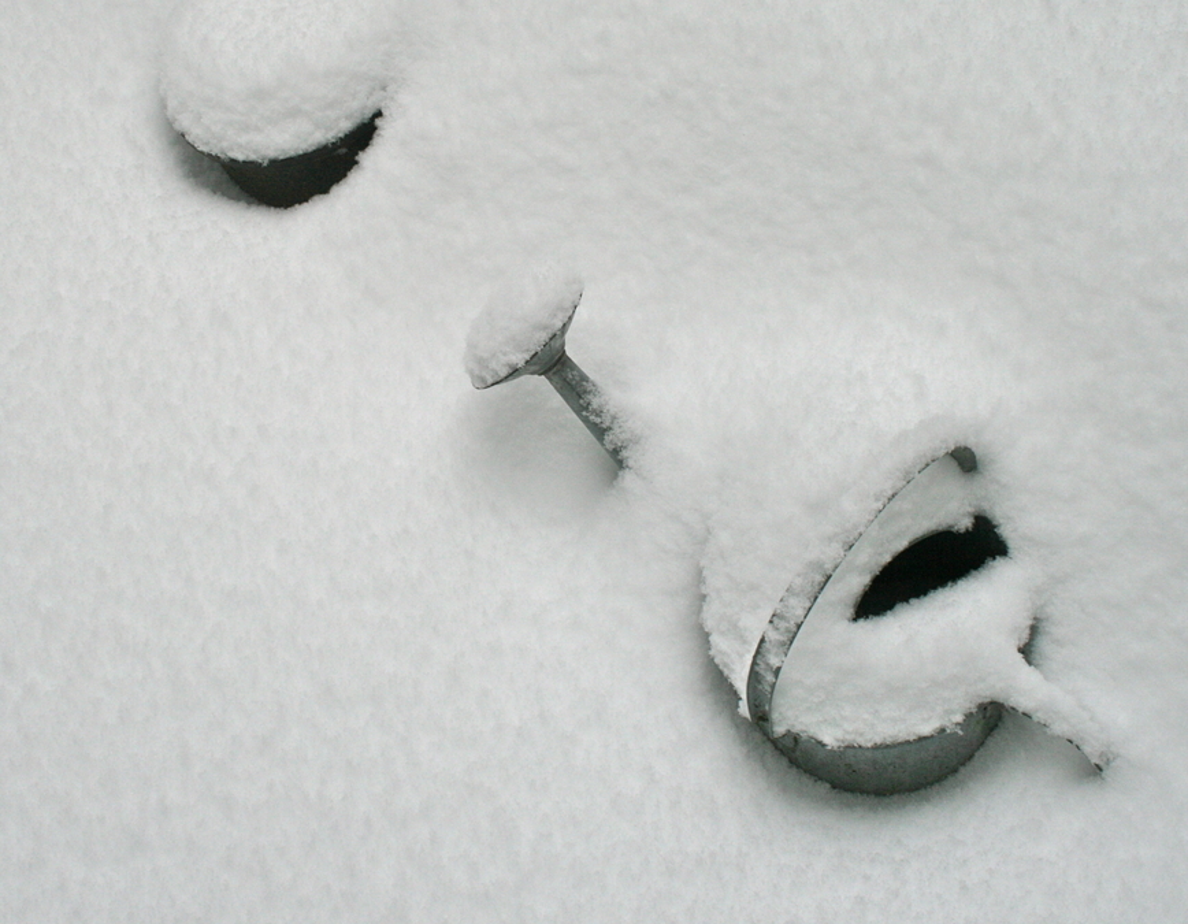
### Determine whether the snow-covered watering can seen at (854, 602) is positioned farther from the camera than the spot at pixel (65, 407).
No

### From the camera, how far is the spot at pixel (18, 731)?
1130 mm

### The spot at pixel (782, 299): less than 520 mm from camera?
No

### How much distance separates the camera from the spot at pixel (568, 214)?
1196 mm

